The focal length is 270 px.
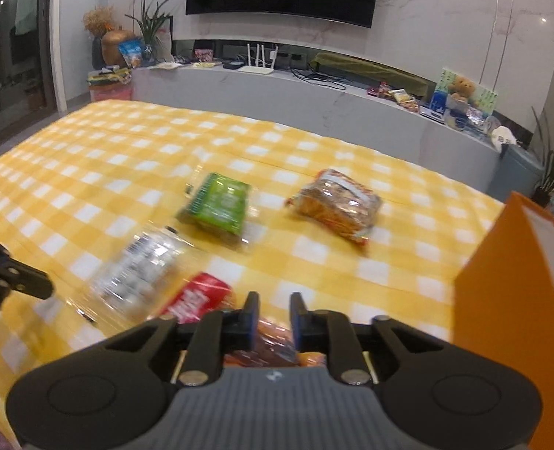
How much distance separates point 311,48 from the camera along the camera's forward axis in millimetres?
1416

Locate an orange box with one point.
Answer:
(515, 316)

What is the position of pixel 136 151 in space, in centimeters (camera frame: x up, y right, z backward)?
(11.6, -21.6, -37.6)

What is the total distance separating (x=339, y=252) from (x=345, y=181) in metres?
0.074

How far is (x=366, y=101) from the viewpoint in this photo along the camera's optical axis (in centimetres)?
126.1

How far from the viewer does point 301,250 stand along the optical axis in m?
0.255

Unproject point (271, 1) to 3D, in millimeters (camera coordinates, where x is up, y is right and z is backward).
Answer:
(1291, -30, -1203)

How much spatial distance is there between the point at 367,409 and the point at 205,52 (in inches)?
83.73

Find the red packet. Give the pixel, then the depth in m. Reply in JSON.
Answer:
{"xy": [198, 298], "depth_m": 0.178}

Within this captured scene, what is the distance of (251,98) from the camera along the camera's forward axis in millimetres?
1480

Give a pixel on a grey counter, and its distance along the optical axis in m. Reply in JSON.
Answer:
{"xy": [316, 92], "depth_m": 1.332}

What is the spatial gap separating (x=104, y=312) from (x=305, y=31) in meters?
1.717

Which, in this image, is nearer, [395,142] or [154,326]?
[154,326]

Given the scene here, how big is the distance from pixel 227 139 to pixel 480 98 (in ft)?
5.096

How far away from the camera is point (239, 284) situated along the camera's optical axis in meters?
0.218

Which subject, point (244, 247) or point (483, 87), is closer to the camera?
point (244, 247)

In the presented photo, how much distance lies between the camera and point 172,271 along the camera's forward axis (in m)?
0.219

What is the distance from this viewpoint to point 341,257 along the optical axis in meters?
0.253

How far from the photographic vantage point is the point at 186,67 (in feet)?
4.978

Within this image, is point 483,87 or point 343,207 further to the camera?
point 483,87
